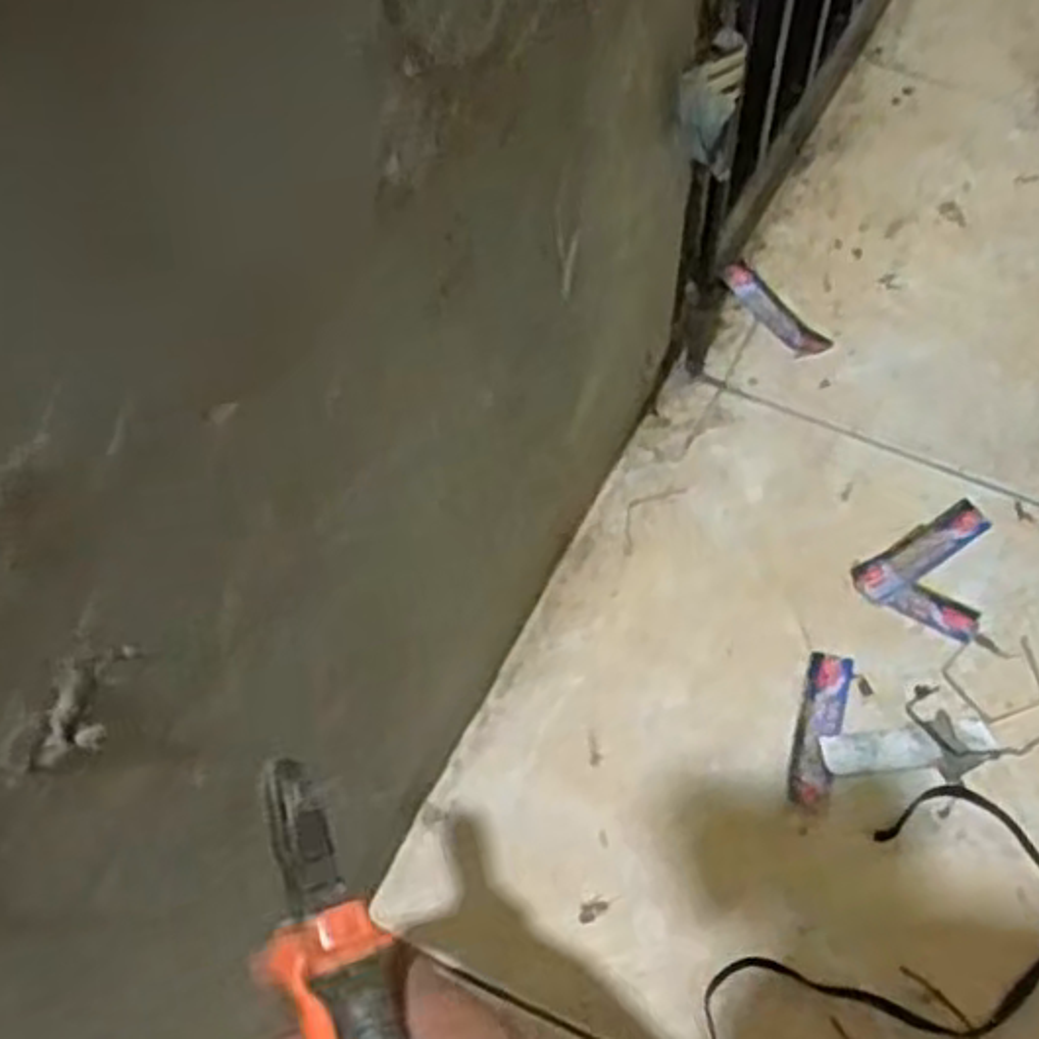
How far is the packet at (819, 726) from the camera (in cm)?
64.9
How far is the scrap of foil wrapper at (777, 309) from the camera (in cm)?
83.3
